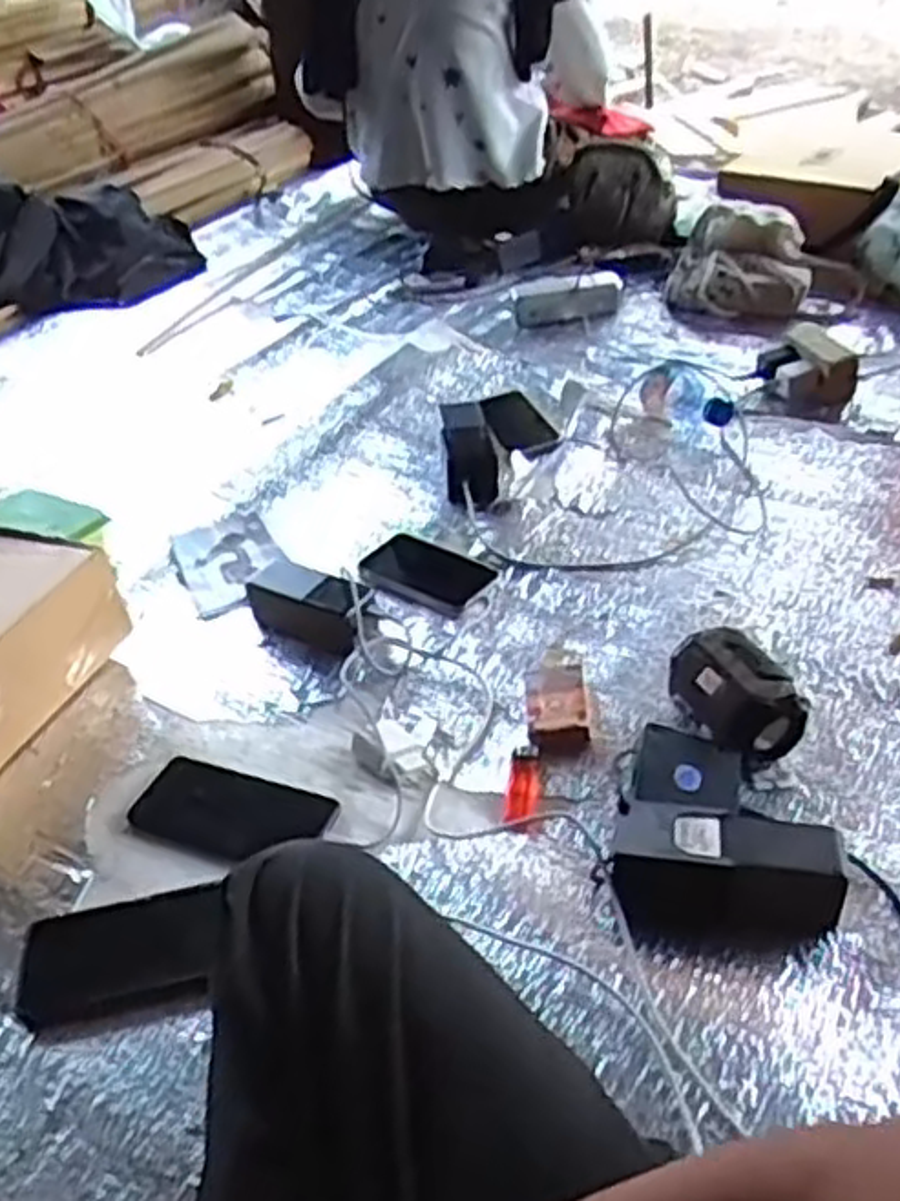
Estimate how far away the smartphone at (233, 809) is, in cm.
84.5
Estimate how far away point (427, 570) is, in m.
1.095
